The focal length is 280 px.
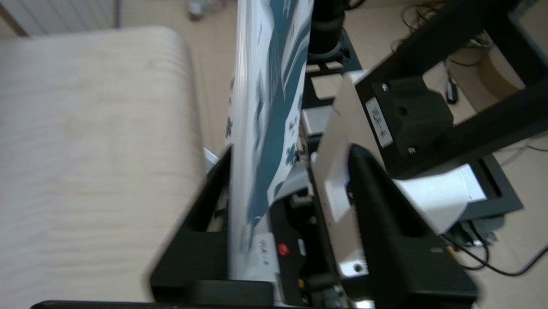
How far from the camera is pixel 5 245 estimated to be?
234 millimetres

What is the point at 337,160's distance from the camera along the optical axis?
0.343 metres

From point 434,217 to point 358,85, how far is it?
0.408 ft

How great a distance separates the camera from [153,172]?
27.6 centimetres

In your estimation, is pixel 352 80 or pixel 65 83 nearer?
pixel 352 80

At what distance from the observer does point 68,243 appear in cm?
23.9

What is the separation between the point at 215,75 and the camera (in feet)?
4.262

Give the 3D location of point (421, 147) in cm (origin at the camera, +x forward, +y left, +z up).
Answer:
(19.0, -9.9, 0.7)

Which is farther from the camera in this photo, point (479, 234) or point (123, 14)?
point (123, 14)

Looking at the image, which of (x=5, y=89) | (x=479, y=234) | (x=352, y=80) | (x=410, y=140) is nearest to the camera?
(x=410, y=140)

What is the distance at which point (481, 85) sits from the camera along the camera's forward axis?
55.50 inches

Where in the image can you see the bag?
(265, 85)

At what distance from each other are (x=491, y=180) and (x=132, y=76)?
51.9cm

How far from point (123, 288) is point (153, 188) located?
88 millimetres

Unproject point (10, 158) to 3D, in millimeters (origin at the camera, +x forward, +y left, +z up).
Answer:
(270, 260, 1)

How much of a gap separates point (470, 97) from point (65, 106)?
63.42 inches

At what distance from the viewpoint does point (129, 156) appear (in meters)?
0.281

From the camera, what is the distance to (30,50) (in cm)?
33.1
